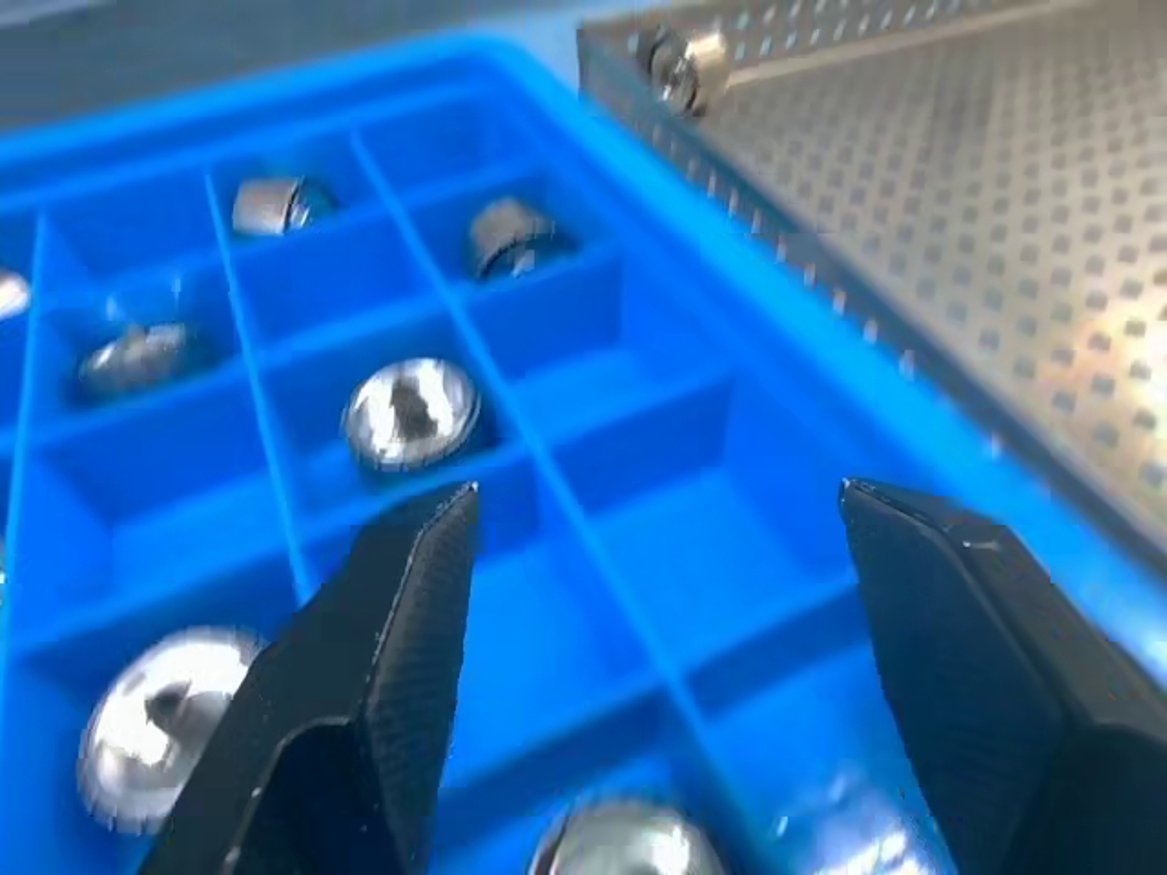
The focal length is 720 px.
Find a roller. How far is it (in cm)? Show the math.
Pixel: (620, 843)
Edge pixels: (547, 835), (706, 835)
Size in pixels = 706 - 547 = 159 px
Real size: about 2.4 cm
Depth = focal length * real size / size in pixels = 720 * 2.4 / 159 = 10.9 cm
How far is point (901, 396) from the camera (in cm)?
12.6
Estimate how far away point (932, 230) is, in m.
0.27
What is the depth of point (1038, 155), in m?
0.30
